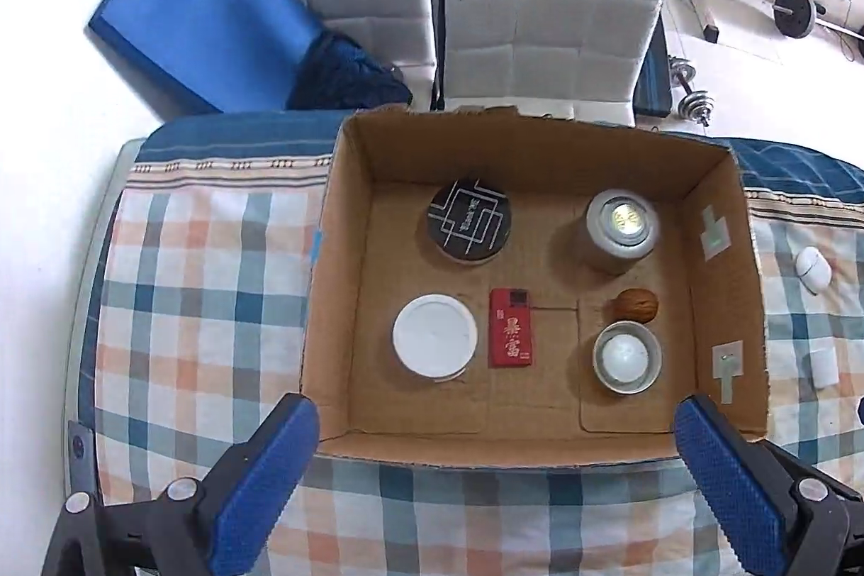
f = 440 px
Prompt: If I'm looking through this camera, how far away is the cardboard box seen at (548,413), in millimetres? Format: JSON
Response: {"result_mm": 370}

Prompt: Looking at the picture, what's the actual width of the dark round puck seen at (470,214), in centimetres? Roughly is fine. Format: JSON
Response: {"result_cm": 7}

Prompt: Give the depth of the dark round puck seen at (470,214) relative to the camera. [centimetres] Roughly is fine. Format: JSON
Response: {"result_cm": 39}

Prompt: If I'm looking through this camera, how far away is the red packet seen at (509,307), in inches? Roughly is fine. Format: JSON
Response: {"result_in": 15}

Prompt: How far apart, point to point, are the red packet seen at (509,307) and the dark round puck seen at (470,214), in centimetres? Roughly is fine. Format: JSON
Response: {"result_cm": 9}

